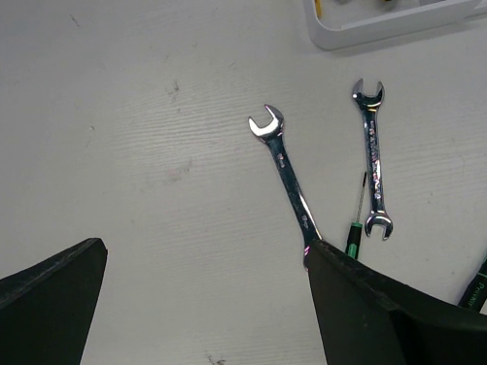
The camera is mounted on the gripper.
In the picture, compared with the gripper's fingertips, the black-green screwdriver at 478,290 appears lower.
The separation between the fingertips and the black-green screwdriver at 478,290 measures 302 millimetres.
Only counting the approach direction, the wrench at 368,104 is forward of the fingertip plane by 216 millimetres.
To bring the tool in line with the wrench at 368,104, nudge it right.
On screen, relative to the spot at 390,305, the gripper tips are higher.
